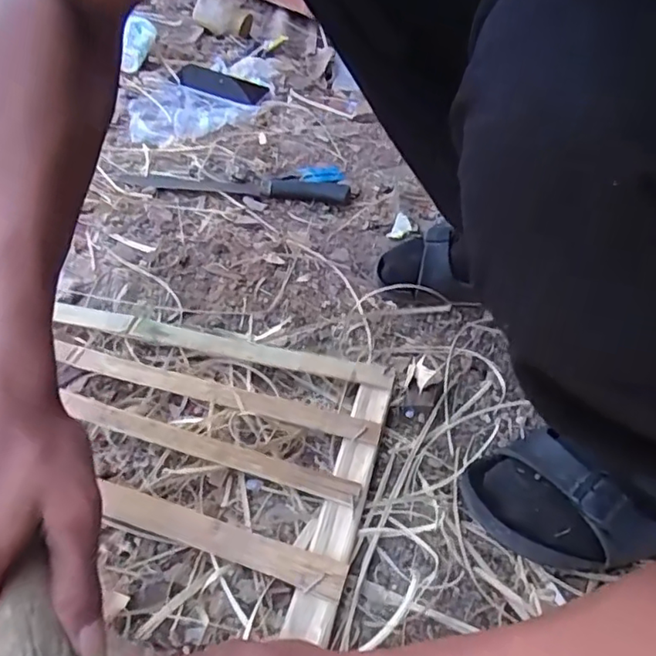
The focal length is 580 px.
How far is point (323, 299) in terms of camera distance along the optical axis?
0.609 metres

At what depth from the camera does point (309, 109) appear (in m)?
0.989

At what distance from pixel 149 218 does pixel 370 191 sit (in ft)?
0.954

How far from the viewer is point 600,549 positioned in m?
0.390

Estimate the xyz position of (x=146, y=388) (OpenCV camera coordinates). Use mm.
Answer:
(-155, 52, 496)

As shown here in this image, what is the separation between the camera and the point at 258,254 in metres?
0.658

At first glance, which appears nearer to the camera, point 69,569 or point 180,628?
point 69,569

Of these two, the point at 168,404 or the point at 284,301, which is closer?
the point at 168,404

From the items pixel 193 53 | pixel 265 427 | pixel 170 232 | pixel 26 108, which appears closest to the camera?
pixel 26 108

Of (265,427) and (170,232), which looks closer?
(265,427)

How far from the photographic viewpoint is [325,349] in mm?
558

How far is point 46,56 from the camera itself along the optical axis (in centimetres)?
30.0

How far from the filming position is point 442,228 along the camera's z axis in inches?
24.79

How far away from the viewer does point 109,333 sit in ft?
1.695

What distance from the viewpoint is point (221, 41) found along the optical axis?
1.133m

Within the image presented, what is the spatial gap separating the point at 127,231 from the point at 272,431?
0.338 meters

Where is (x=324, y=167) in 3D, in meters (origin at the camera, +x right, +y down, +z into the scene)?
(-0.005, -0.227, 0.824)

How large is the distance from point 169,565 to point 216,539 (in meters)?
0.036

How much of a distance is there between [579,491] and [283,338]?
11.14 inches

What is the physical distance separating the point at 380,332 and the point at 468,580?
0.251 metres

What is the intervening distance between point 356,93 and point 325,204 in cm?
36.9

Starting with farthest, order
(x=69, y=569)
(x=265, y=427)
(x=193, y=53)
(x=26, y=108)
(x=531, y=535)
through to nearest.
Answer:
(x=193, y=53), (x=265, y=427), (x=531, y=535), (x=26, y=108), (x=69, y=569)

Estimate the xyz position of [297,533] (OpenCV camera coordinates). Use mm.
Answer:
(-21, 144, 407)
